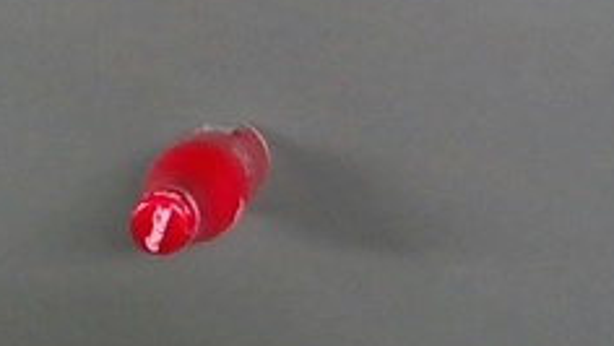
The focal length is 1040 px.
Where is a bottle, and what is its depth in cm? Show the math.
Pixel: (196, 191)
Edges: (161, 153), (233, 225)
Apparent span = √((233 - 161)² + (225 - 153)²) = 102 px
Physical span ≈ 5.3 cm
Distance from the camera = focal length × physical span / apparent span = 1040 × 5.3 / 102 = 54.0 cm
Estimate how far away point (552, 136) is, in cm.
63.0
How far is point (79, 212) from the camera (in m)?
0.650
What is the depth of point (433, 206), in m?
0.637
